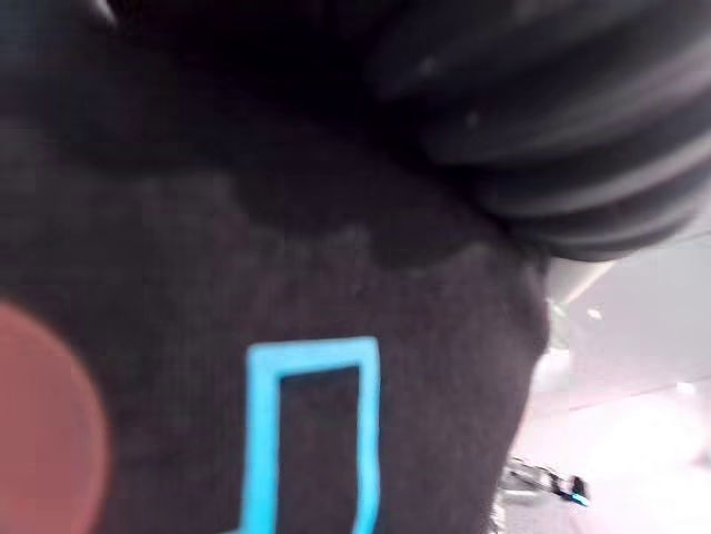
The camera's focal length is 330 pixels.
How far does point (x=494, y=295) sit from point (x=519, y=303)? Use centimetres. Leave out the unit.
0.8
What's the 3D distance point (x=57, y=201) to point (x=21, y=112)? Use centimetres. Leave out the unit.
1.8
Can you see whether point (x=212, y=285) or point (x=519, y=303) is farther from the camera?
point (x=212, y=285)
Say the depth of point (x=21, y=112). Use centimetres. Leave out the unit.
6.2
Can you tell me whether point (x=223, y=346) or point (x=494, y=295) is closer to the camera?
point (x=494, y=295)
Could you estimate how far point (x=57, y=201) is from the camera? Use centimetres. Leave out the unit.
6.3
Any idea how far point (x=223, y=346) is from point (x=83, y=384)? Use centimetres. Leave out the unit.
3.3
